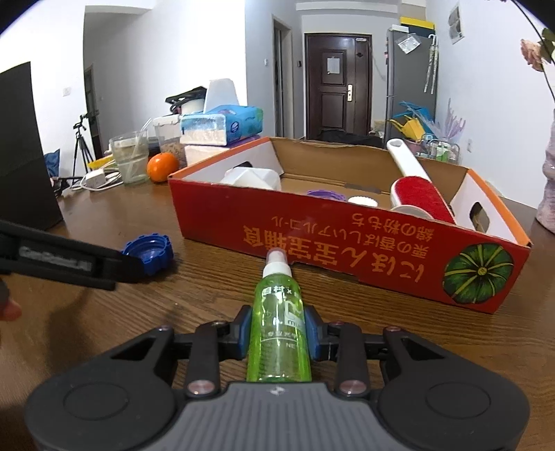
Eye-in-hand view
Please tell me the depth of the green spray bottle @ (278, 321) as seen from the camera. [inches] about 4.8in
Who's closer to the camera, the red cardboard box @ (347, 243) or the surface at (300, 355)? the surface at (300, 355)
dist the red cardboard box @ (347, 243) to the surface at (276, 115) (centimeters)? about 357.6cm
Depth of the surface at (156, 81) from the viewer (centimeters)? about 249.0cm
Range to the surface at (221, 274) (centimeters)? about 22.1cm
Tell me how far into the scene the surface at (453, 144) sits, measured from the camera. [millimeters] about 1446mm
